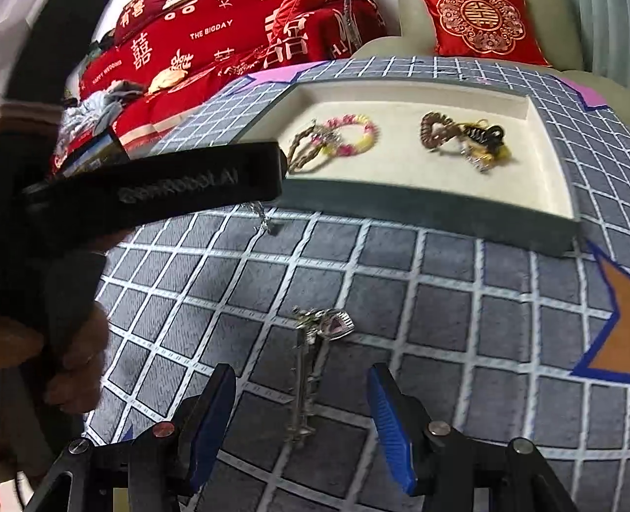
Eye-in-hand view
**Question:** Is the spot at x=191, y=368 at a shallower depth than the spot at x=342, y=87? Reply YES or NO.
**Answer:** YES

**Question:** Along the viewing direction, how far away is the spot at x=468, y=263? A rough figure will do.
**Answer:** 169 millimetres

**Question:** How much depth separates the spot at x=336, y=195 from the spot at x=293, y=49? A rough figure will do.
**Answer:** 628 millimetres

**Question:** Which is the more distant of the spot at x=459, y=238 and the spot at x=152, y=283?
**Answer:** the spot at x=152, y=283

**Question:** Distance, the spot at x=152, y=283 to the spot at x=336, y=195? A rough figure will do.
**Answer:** 167 millimetres

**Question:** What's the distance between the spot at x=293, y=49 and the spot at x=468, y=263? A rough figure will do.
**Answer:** 973 millimetres

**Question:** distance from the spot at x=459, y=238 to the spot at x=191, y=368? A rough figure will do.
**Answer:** 193 millimetres

